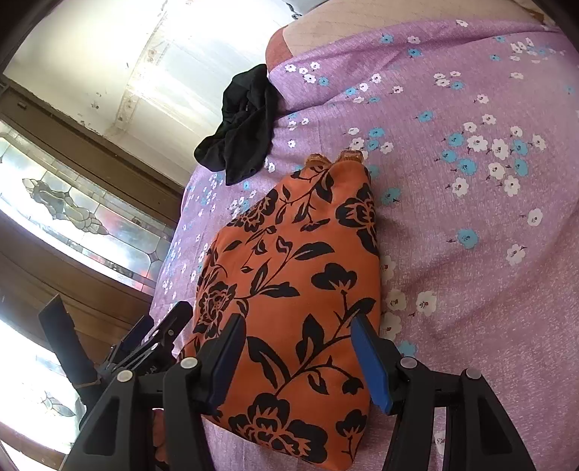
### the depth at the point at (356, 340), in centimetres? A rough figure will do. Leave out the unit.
10

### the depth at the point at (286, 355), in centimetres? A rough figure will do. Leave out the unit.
14

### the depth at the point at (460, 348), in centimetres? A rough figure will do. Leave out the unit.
11

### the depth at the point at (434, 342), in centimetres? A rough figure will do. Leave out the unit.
12

